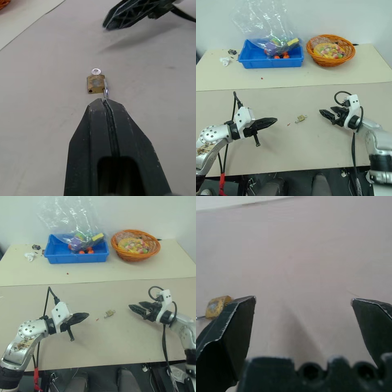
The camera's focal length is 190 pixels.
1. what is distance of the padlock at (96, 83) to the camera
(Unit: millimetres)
215 mm
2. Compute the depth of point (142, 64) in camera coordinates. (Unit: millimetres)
241 mm
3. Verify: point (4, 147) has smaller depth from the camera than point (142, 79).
yes
